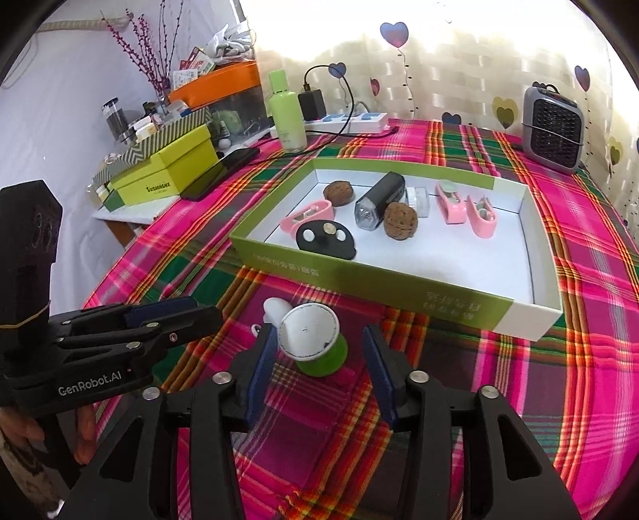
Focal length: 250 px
So how far is the green-walled box at [399, 282] from the green bottle at [286, 114]?
Answer: Between the green-walled box at [399, 282] and the green bottle at [286, 114], the distance is 13.9 in.
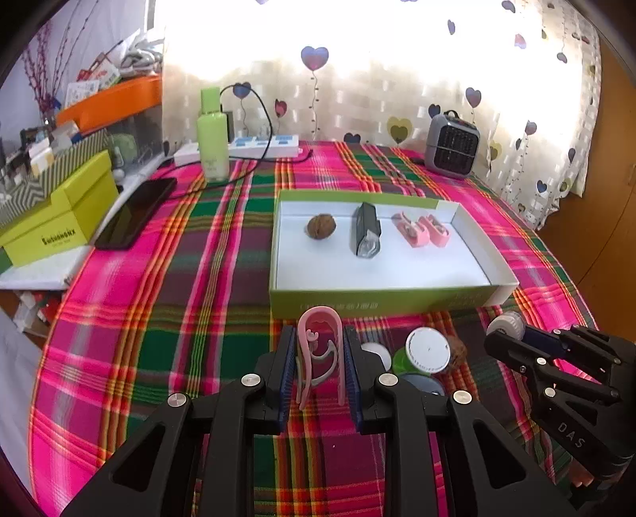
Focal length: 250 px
So how far is the power strip at [260, 144] from the spot at [438, 152]?
Answer: Between the power strip at [260, 144] and the spot at [438, 152], the distance is 14.0 in.
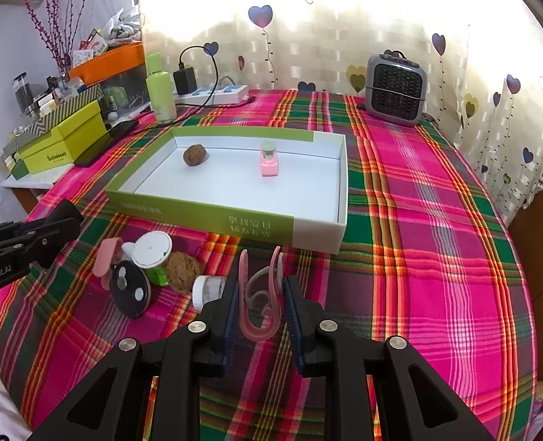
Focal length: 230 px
So how far is the grey heater at [396, 84] from the pink clip at [261, 295]?
Answer: Between the grey heater at [396, 84] and the pink clip at [261, 295], the distance is 16.5 in.
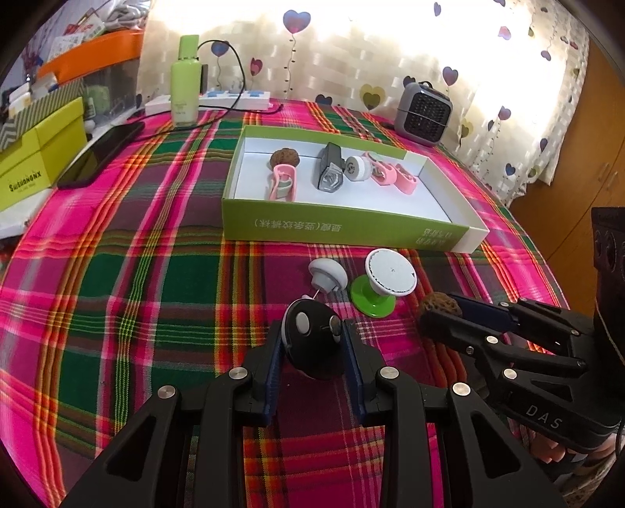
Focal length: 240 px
So how far is the green box tray at [335, 231] from the spot at [390, 199]?
Answer: Between the green box tray at [335, 231] and the spot at [390, 199], the distance is 4.4 in.
